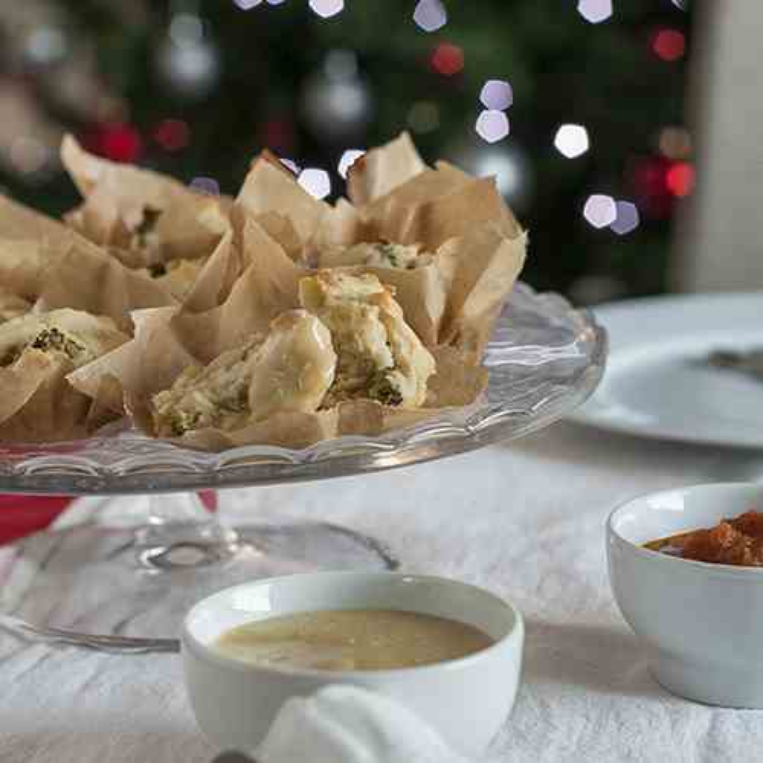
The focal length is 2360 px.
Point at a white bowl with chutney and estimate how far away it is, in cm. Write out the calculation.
Pixel: (383, 594)
Opposite edges: (185, 652), (521, 655)
Apparent size = √((521 − 185)² + (655 − 652)²) = 336 px
True size ≈ 9.4 cm
Distance from the camera = focal length × true size / apparent size = 2360 × 9.4 / 336 = 66.0 cm
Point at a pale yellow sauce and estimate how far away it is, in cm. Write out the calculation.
Pixel: (351, 640)
Opposite edges: (214, 643), (492, 640)
Apparent size = √((492 − 214)² + (643 − 640)²) = 278 px
True size ≈ 8.0 cm
Distance from the camera = focal length × true size / apparent size = 2360 × 8.0 / 278 = 67.9 cm
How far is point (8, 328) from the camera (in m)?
0.796
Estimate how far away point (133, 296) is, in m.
0.826
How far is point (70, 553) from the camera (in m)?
0.883
